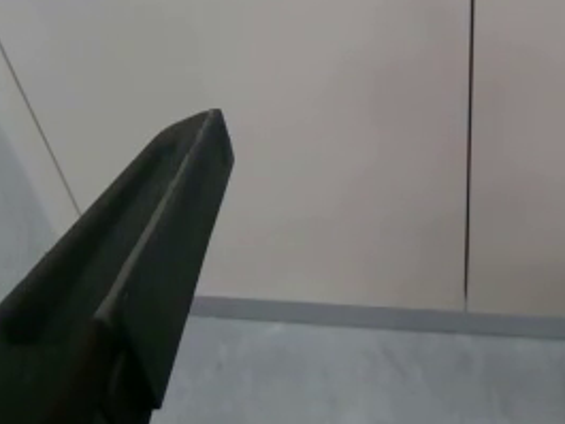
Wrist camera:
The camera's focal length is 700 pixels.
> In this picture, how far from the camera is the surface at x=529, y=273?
Approximately 69.3 centimeters.
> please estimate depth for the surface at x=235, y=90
Approximately 60.7 centimeters.
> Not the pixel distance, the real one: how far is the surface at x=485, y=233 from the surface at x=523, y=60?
Approximately 20.5 centimeters.
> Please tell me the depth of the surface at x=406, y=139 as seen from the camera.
Approximately 60.3 centimeters.
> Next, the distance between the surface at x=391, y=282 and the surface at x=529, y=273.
Approximately 14.8 centimeters.
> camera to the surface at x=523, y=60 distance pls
Approximately 51.6 centimeters.
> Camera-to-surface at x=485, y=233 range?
Approximately 66.5 centimeters.
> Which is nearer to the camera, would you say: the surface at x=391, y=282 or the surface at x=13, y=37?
The surface at x=13, y=37.
